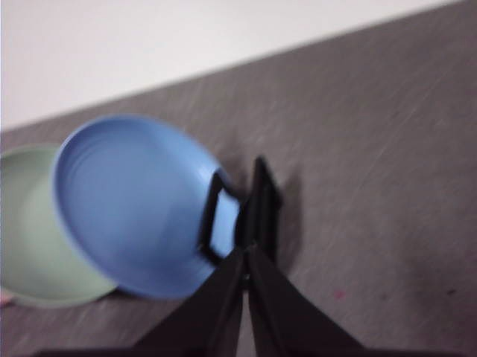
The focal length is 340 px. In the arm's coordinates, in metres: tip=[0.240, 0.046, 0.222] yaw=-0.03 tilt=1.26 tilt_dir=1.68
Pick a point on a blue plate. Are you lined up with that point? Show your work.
Blue plate: at (135, 201)
Spot straight below the gripper: below the picture
Gap right in the picture ~ -0.156 m
Gap up in the picture ~ 0.169 m
Picture right, in the arm's axes = (cos(yaw), sin(yaw)) = (cos(-0.03), sin(-0.03)) = (1.000, -0.030)
Picture up, in the arm's axes = (-sin(yaw), cos(yaw)) = (0.030, 1.000)
Move = gap right * picture right + gap up * picture up = -0.156 * (1.000, -0.030) + 0.169 * (0.030, 1.000) = (-0.151, 0.174) m
New position = tip + move = (0.240, 0.046) + (-0.151, 0.174) = (0.089, 0.220) m
Length of the move = sqrt((-0.151)**2 + 0.174**2) = 0.230 m
Lined up (within 0.02 m)? 0.230 >= 0.02, so no
